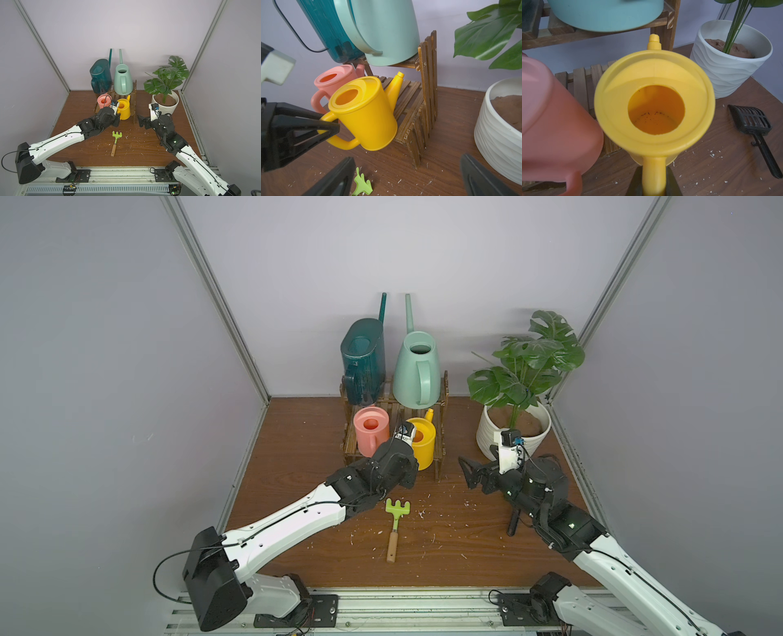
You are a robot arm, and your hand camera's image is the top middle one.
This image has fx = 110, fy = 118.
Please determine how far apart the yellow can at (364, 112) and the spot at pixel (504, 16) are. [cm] Just about 23.0 cm.
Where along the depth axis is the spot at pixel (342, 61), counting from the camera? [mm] 323 mm.
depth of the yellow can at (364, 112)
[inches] Roughly 7.4 in from the viewpoint.
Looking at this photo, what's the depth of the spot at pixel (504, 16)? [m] The spot at pixel (504, 16) sits about 0.125 m away.
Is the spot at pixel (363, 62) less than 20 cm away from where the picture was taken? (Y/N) N
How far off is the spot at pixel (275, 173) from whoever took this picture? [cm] The spot at pixel (275, 173) sits about 48.7 cm away.
